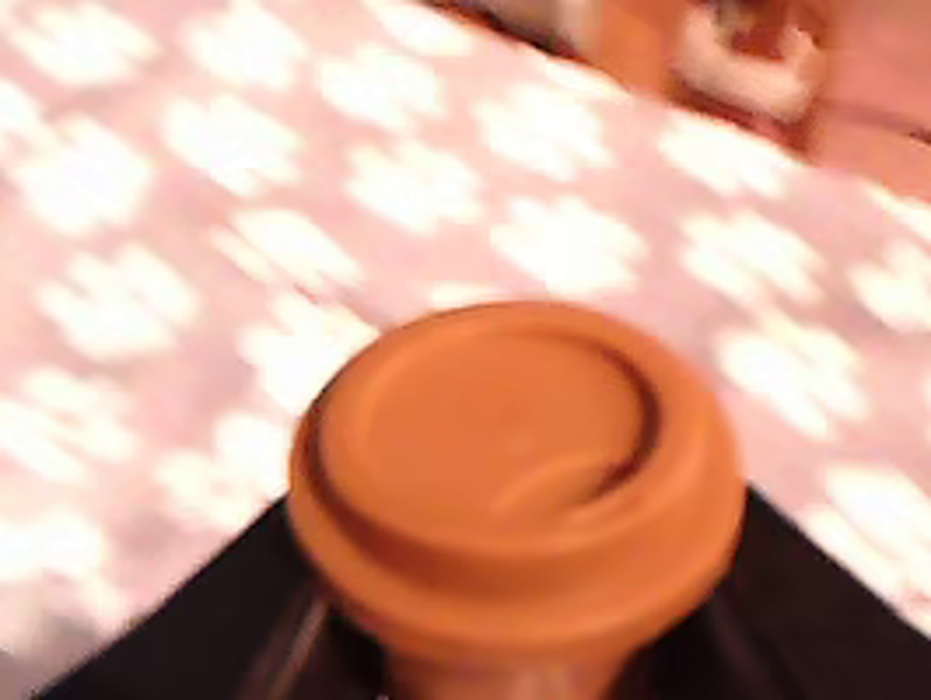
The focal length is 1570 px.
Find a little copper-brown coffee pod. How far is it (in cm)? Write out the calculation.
Position in the image: (516, 498)
Opposite edges: (364, 633), (737, 446)
Size in pixels = √((737 − 364)² + (633 − 446)²) = 417 px
Physical size ≈ 2.8 cm
Distance = focal length × physical size / size in pixels = 1570 × 2.8 / 417 = 10.5 cm
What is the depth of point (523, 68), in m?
0.45
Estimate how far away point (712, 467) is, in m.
0.10
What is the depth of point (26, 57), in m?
0.43
